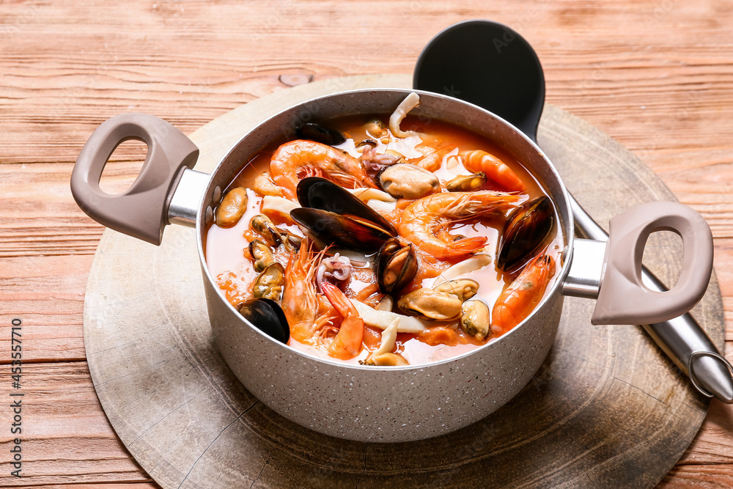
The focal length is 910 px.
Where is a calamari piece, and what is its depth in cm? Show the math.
Pixel: (388, 319)
Opposite edges: (351, 301), (426, 328)
Apparent span = sqrt((426 - 351)**2 + (328 - 301)**2) = 80 px
True span ~ 4.2 cm
Depth = focal length * true span / apparent span = 910 * 4.2 / 80 = 47.8 cm
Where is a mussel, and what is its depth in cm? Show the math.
Pixel: (339, 216)
Opposite edges: (295, 191), (385, 240)
Apparent span = sqrt((385 - 295)**2 + (240 - 191)**2) = 102 px
True span ~ 5.6 cm
Depth = focal length * true span / apparent span = 910 * 5.6 / 102 = 50.0 cm
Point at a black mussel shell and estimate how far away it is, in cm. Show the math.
Pixel: (341, 229)
Opposite edges: (290, 215), (385, 240)
Apparent span = sqrt((385 - 290)**2 + (240 - 215)**2) = 98 px
True span ~ 5.4 cm
Depth = focal length * true span / apparent span = 910 * 5.4 / 98 = 50.1 cm
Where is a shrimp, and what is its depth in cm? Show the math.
Pixel: (443, 215)
Opposite edges: (402, 235), (517, 196)
Apparent span = sqrt((517 - 402)**2 + (235 - 196)**2) = 121 px
True span ~ 7.0 cm
Depth = focal length * true span / apparent span = 910 * 7.0 / 121 = 52.6 cm
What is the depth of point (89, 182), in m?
0.49
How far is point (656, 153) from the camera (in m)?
0.66
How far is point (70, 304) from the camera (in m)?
0.57
